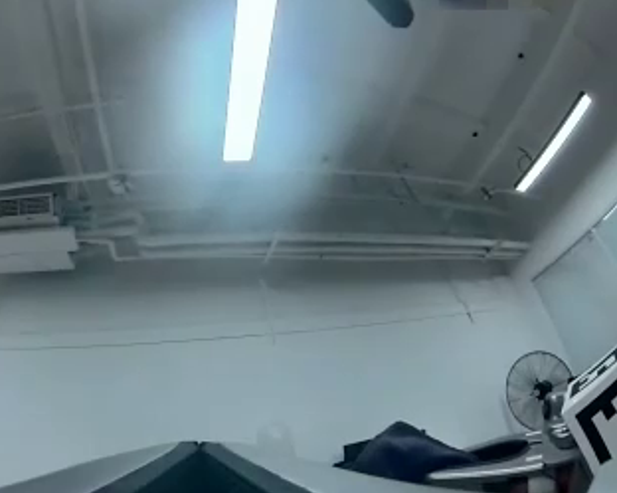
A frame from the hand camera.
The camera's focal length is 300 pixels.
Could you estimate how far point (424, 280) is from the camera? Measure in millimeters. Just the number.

3844

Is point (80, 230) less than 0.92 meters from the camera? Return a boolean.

False

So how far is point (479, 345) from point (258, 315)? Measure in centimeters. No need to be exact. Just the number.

275

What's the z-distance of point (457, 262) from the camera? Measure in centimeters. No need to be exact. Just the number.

436

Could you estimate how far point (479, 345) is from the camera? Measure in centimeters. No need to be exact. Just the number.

353

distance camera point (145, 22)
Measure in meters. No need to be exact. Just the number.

1.65

